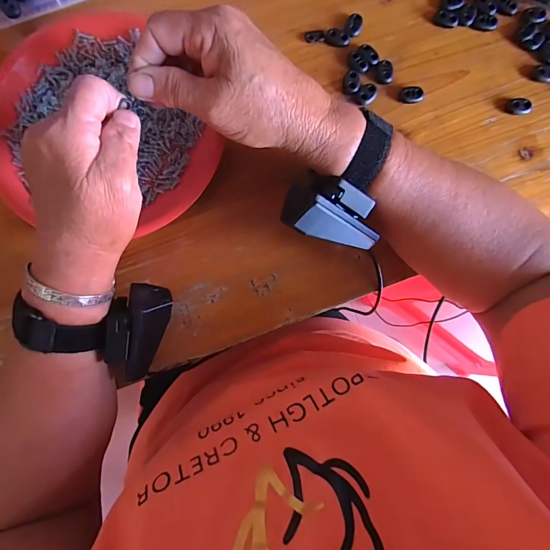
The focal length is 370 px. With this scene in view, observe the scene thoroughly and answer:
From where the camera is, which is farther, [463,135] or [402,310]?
[402,310]

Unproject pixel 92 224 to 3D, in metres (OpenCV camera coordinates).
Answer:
(-0.108, -0.030, 0.211)

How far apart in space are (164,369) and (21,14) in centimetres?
34.4

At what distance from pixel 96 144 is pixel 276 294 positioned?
0.181m

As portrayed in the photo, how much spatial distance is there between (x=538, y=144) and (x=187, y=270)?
339 millimetres

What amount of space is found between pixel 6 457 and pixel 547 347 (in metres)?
0.345

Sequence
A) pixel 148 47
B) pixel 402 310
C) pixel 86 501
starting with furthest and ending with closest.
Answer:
pixel 402 310, pixel 86 501, pixel 148 47

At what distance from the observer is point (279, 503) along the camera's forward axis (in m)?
0.205

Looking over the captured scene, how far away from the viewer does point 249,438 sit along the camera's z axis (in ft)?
0.784

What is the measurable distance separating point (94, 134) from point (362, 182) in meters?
0.170

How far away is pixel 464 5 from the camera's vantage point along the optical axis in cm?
34.5

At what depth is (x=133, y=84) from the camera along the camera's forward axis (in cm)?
22.3

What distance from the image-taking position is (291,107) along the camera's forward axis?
0.222m

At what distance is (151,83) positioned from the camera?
22.3cm

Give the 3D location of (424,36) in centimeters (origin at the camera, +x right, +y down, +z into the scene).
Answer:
(14.0, -22.4, 34.5)

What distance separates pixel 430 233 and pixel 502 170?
14.3 cm

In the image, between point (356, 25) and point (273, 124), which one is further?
point (356, 25)

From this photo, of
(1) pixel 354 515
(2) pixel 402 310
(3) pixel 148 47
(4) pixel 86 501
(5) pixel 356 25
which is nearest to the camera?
(1) pixel 354 515

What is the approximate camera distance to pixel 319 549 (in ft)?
0.596

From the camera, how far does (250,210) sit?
0.324 m

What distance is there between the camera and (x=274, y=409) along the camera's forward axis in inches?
9.94

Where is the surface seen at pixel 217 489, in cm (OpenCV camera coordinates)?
(-3.4, 12.3, 21.9)

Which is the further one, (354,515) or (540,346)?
(540,346)
